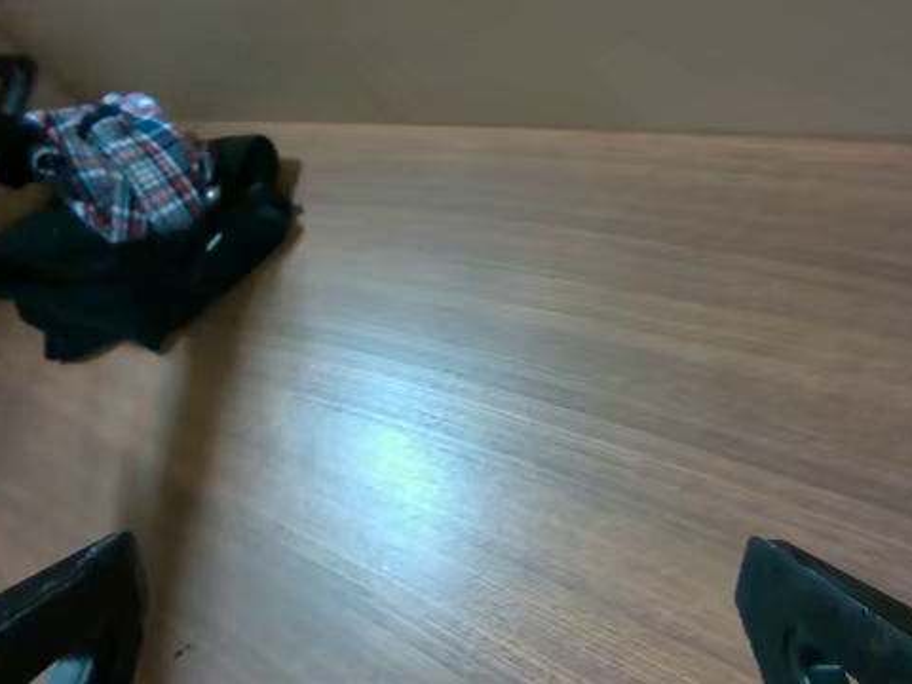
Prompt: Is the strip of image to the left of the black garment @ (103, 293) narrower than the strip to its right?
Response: Yes

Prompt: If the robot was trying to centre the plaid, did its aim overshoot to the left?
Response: No

